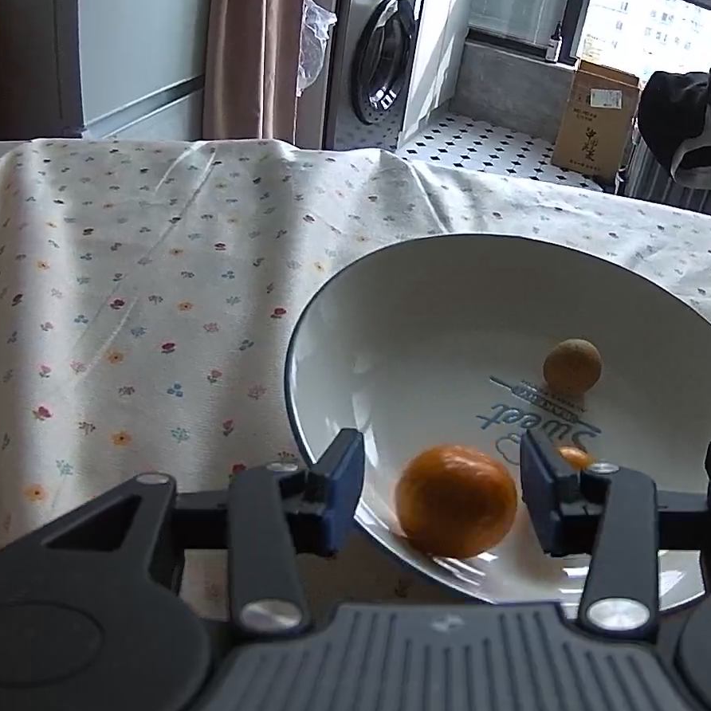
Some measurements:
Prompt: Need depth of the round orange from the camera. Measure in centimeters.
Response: 16.8

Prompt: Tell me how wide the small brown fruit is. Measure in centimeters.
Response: 2.6

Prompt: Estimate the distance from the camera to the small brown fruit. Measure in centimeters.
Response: 25.4

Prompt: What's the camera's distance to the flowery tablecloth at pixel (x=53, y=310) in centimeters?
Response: 23.8

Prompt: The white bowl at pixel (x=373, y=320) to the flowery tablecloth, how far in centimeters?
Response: 15.6

